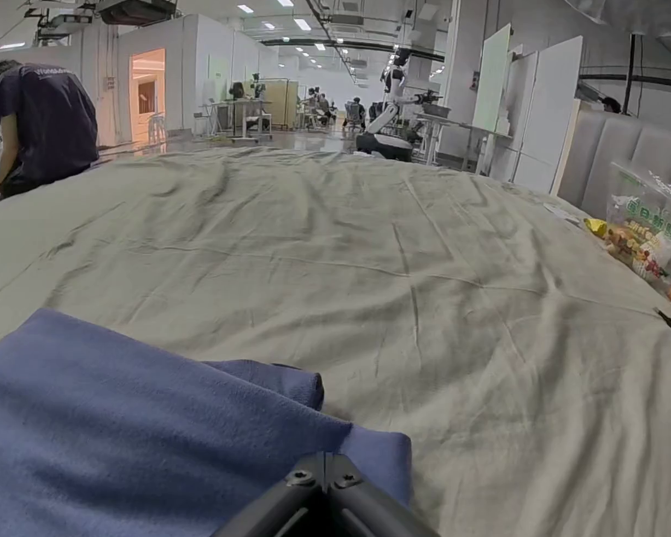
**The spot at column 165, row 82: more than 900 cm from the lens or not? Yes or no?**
no

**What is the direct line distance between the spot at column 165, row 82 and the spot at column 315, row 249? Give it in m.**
7.658 m

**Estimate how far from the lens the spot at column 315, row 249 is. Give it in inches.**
11.8 in

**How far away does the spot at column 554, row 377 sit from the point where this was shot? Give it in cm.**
17.5 cm

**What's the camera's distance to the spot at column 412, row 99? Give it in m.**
3.476 m

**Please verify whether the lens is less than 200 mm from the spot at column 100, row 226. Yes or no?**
no

